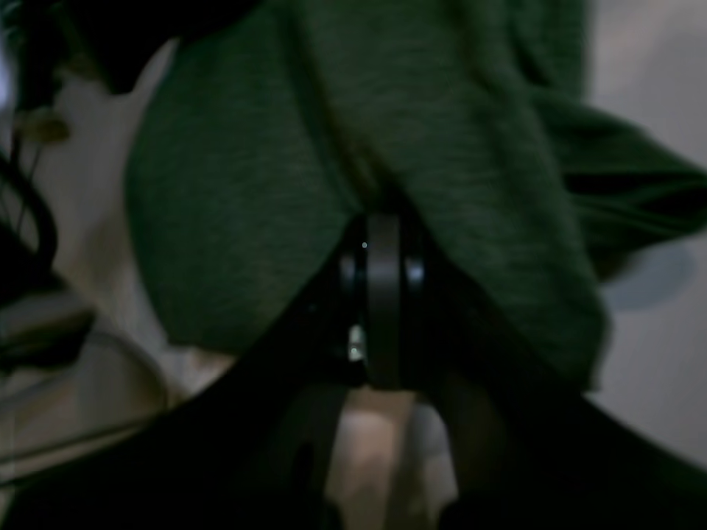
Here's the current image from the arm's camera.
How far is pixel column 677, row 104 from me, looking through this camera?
9.8 cm
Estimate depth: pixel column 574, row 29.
11.3 cm
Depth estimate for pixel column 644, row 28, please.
10.4 cm
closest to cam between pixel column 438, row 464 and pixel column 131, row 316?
pixel column 438, row 464
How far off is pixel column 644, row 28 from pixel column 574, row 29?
1.8 cm
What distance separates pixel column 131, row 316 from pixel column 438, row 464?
24.9 cm
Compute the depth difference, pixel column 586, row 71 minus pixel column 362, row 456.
-4.6 cm
